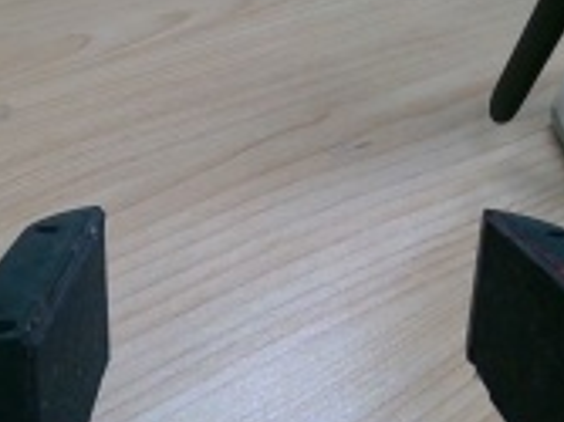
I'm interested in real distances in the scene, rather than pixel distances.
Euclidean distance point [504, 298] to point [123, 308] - 11.4 centimeters
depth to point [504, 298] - 9.5 centimeters
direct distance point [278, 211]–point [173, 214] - 3.2 centimeters
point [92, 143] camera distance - 23.8 centimeters
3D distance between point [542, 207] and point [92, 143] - 14.8 centimeters
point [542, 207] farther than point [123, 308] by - 6.1 centimeters
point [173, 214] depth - 21.6 centimeters
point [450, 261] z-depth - 21.8 centimeters
